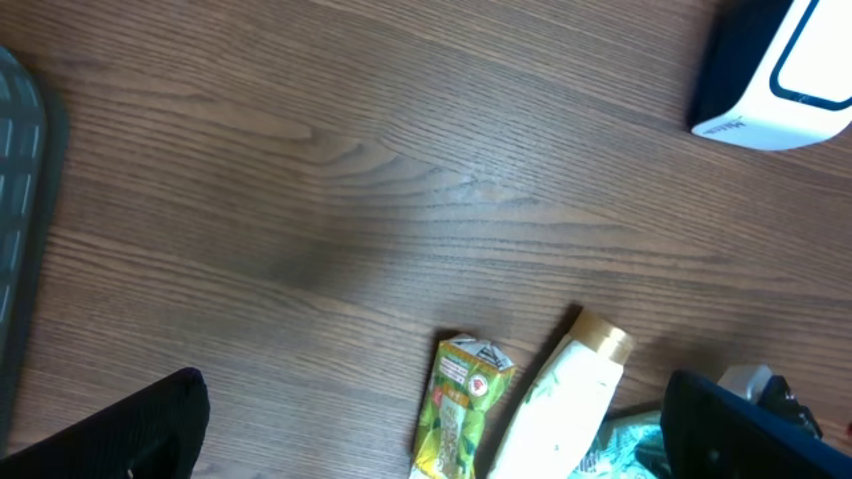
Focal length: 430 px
[request] Identify whether the green packet seen at 471,367 is left or right of the gripper in the image.
[reply] right
[request] How far does the hand need to go straight ahead to be even with the green packet seen at 471,367? (in inches) Leave out the unit.
[reply] 6.8
